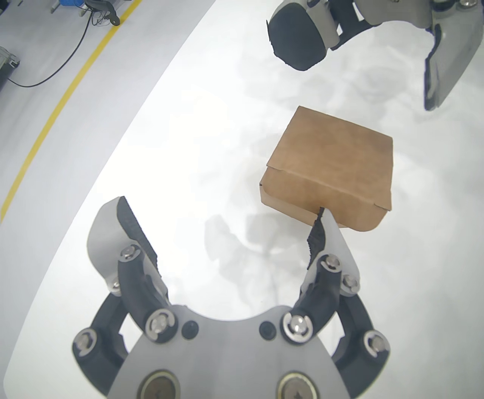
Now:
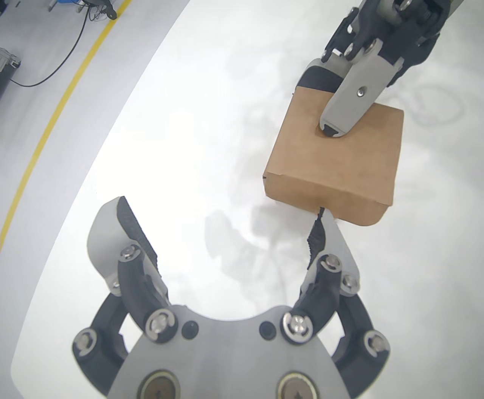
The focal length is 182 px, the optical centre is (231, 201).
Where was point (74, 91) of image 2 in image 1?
[73, 93]
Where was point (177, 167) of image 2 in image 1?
[178, 174]
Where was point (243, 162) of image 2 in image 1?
[241, 171]
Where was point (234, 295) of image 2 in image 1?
[230, 297]
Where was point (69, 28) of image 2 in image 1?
[71, 31]
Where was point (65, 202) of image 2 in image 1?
[59, 204]
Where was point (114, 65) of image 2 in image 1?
[115, 70]
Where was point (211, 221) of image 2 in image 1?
[210, 226]
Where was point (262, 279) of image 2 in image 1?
[258, 282]
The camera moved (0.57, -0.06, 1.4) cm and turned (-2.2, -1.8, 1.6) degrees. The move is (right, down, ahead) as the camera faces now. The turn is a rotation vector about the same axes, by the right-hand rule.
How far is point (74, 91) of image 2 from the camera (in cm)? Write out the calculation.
Match in image 1: (73, 93)
Lens distortion: too large to triangulate
Depth ≈ 128.9 cm
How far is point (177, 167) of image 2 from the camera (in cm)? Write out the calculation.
Match in image 1: (178, 174)
Lens distortion: small
Without the rotation = (178, 174) rotated by (2.2, 1.8, -1.6) degrees = (183, 168)
Shift in x = 183 - 177 = 6 px, too small to triangulate
Depth ≈ 25.2 cm
